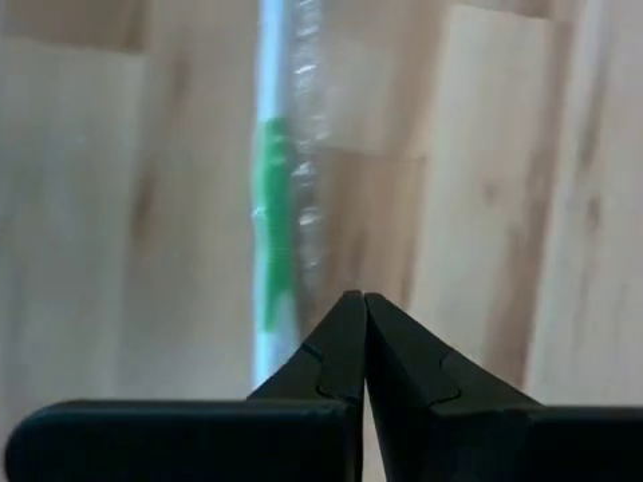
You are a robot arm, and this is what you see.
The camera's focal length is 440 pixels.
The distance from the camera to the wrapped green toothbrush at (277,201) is 129 mm.
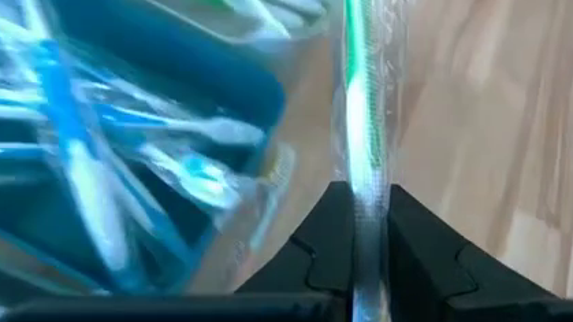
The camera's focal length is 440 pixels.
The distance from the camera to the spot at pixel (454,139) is 310 mm.
